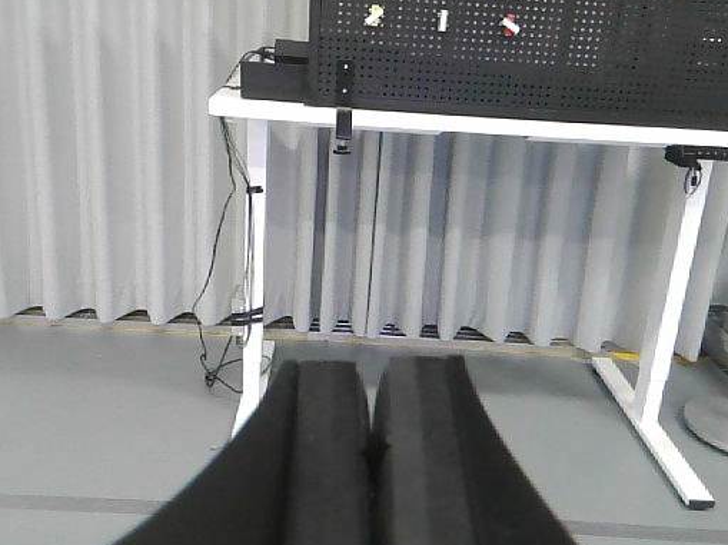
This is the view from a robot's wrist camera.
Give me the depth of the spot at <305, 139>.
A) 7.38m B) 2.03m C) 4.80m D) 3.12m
B
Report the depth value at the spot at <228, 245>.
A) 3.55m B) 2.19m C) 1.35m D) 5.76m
B
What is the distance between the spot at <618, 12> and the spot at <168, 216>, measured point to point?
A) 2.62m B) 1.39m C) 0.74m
B
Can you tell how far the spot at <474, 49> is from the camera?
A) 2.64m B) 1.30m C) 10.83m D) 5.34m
B
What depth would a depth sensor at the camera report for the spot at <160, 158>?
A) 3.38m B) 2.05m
B
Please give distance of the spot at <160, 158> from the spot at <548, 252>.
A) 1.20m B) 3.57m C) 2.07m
A
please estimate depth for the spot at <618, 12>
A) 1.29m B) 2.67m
A
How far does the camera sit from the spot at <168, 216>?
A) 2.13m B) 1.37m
A
